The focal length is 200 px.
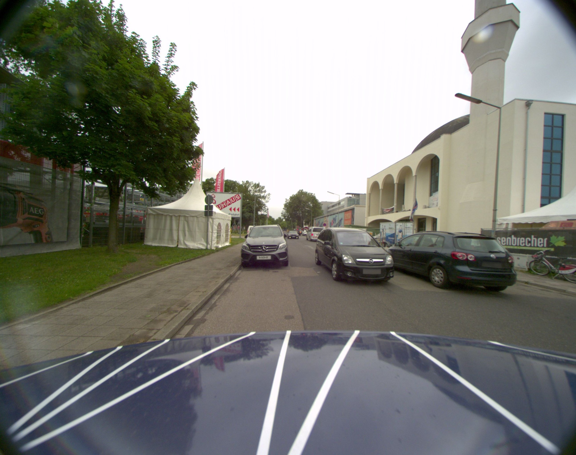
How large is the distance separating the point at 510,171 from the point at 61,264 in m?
25.9

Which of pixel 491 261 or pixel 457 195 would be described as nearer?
pixel 491 261

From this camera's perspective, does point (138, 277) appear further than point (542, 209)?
No

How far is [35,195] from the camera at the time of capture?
7.41 meters

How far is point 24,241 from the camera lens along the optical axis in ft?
23.5

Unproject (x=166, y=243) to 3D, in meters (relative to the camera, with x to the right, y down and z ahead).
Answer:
(-7.38, 0.82, 12.16)

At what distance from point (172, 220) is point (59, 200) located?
15.1ft

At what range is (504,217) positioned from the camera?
50.4ft

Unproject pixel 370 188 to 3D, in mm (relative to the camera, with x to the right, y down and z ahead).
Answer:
(15071, -7602, 37291)

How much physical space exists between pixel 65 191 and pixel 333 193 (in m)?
34.7

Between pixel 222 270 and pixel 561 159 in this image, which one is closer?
pixel 222 270

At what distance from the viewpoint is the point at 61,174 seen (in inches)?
326

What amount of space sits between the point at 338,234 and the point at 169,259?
285 inches

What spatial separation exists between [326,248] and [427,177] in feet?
84.0

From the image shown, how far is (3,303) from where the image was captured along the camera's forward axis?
373cm

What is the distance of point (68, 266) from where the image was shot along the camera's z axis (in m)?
6.40

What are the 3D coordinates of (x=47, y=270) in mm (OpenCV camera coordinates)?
(-6828, 1166, 5726)

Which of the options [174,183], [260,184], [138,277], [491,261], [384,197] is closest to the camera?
[491,261]

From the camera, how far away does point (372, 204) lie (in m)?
37.7

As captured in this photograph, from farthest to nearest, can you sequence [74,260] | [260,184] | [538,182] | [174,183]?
1. [260,184]
2. [538,182]
3. [174,183]
4. [74,260]

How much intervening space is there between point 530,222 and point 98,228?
2408 cm

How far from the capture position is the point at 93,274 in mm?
5746

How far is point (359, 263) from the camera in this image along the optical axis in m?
5.89
